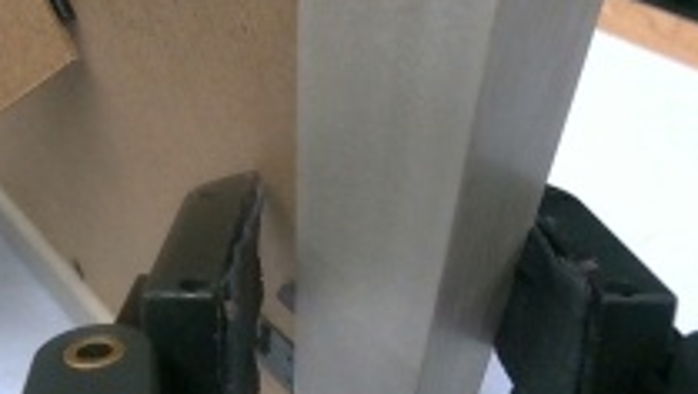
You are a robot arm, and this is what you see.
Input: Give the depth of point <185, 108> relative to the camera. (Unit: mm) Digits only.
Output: 127
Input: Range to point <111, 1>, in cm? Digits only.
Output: 13.4
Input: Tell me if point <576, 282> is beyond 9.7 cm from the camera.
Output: Nope
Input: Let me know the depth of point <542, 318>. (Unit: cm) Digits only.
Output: 8.3
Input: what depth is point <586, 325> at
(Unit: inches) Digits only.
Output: 2.9
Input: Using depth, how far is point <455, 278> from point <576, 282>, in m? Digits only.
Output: 0.012
